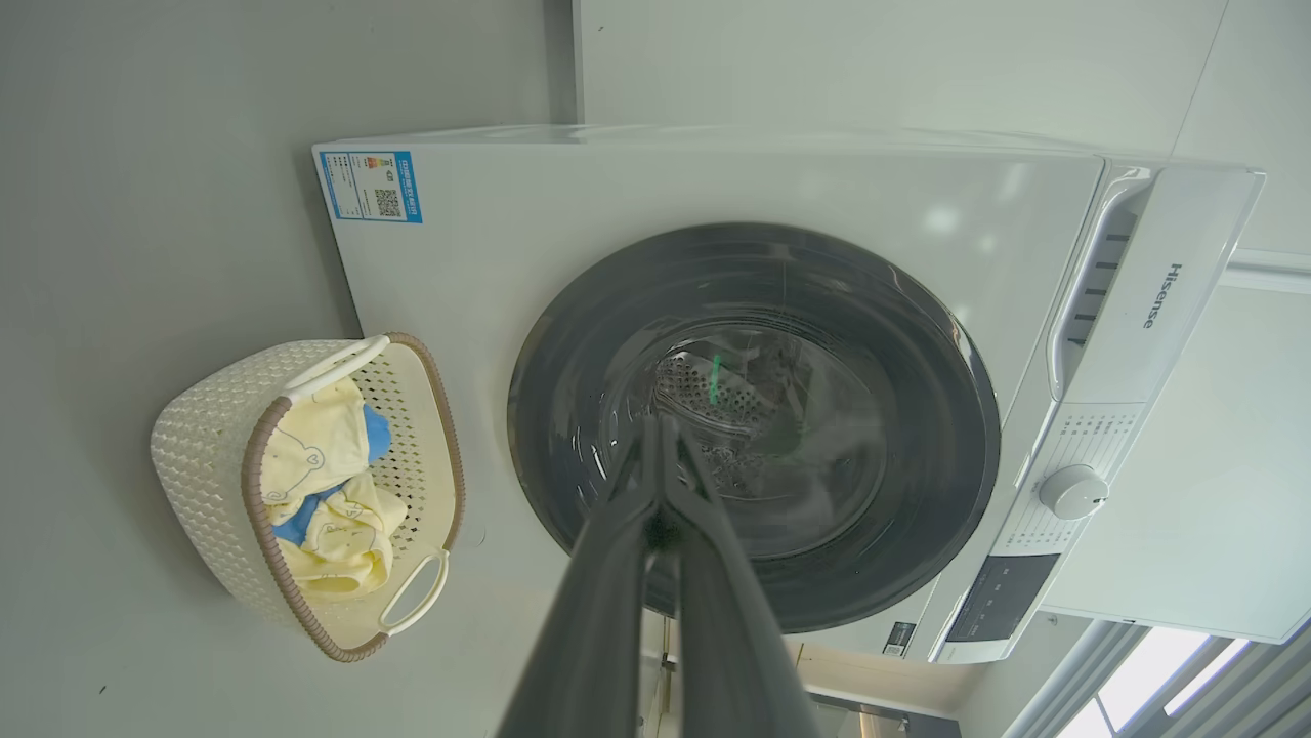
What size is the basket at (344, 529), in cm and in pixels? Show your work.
Physical size: about 31.5 cm
Edges: (265, 349), (391, 634)
Size in pixels = sqrt((391 - 265)^2 + (634 - 349)^2) = 312 px
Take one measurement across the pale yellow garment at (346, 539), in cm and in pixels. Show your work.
Physical size: about 10.7 cm
Edges: (319, 505), (382, 584)
Size in pixels = sqrt((382 - 319)^2 + (584 - 505)^2) = 101 px
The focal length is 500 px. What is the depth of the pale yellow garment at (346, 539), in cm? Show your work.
Depth = focal length * physical size / size in pixels = 500 * 10.7 / 101 = 53.0 cm
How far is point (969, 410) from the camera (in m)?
0.45
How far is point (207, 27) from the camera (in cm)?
40.5
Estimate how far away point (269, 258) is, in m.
0.49
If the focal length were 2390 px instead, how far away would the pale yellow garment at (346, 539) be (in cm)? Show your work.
Depth = focal length * physical size / size in pixels = 2390 * 10.7 / 101 = 253.2 cm
